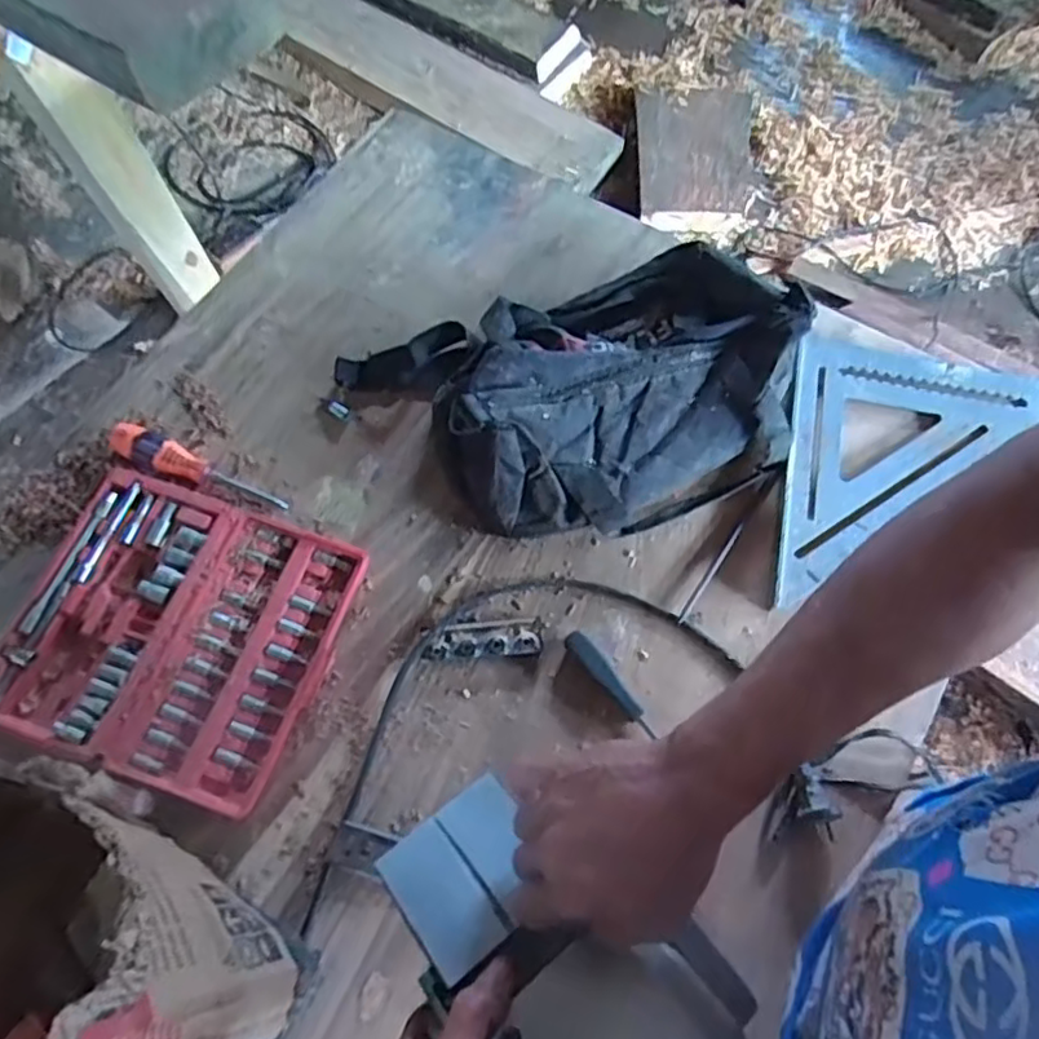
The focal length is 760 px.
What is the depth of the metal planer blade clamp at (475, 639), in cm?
67.2
